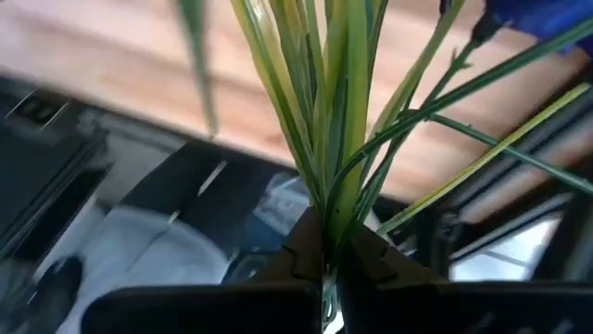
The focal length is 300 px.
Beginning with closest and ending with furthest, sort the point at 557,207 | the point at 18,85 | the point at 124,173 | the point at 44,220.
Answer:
the point at 557,207 < the point at 18,85 < the point at 44,220 < the point at 124,173

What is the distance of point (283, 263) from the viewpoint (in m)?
0.066

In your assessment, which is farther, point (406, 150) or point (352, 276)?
point (406, 150)

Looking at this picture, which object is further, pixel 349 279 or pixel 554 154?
pixel 554 154

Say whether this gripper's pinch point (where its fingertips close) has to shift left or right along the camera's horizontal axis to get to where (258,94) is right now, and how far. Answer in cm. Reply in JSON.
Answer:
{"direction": "left", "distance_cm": 4.7}

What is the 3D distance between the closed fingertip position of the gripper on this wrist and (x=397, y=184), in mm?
203

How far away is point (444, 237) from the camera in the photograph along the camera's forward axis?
0.279 m

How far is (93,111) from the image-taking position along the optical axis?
340 mm

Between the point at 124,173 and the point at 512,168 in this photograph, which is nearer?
the point at 512,168

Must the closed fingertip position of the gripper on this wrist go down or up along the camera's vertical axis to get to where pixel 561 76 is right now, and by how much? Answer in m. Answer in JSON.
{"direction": "up", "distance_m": 0.071}

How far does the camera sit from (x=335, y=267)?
0.290 feet

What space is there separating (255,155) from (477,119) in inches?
8.22

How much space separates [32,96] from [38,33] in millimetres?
90

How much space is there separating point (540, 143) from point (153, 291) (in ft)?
0.798

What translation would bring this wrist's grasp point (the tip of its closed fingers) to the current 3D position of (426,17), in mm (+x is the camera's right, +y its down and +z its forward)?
(58, -102, 55)

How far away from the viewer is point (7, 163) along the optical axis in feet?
6.089

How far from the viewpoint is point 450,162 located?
0.822 feet

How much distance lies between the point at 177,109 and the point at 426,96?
229 mm

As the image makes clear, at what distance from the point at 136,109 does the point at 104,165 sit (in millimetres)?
2653

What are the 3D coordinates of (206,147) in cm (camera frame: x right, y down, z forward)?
(-10.9, -2.2, 34.0)

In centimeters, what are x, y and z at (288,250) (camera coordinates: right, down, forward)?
(-0.3, 2.0, 7.2)

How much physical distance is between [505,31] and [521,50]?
0.054ft

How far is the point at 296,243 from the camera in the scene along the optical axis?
0.249 ft

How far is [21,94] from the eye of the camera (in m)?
0.327

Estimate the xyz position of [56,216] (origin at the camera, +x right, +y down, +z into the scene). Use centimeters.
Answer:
(-181.5, 36.0, 218.1)

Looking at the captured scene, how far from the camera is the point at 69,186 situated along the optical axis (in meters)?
2.156

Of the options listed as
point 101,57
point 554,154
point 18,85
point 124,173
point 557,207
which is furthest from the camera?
point 124,173
